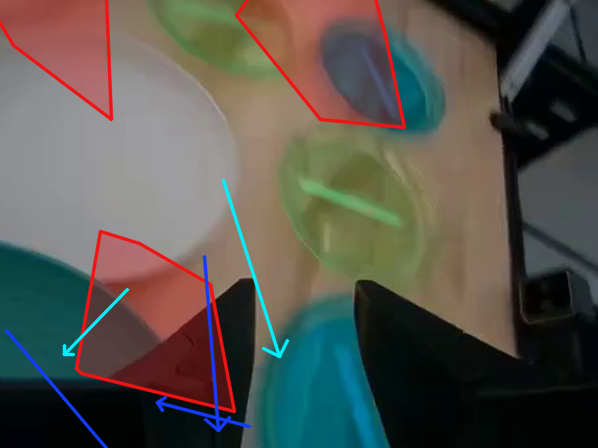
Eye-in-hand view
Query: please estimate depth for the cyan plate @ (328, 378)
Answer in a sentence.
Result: From the viewpoint of this photo, the cyan plate @ (328, 378) is 10.7 inches away.
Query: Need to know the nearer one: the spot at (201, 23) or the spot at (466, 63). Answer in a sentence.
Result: Comparing the spot at (201, 23) and the spot at (466, 63), the smaller distance from the camera belongs to the spot at (201, 23).
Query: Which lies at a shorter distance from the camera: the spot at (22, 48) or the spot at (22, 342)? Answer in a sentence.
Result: In the depth comparison of the spot at (22, 48) and the spot at (22, 342), the closer one is the spot at (22, 342).
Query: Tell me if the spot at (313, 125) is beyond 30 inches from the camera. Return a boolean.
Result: false
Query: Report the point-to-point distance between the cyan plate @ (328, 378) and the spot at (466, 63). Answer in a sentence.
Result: The segment joining the cyan plate @ (328, 378) and the spot at (466, 63) has a length of 19.4 inches.
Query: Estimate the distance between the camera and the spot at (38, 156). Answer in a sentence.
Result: The spot at (38, 156) appears at a camera distance of 9.7 inches.
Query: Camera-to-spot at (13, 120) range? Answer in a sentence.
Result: From the lens, the spot at (13, 120) is about 9.8 inches away.
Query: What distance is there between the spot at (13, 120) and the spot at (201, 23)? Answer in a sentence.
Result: The spot at (201, 23) lies at a distance from the spot at (13, 120) of about 7.6 inches.
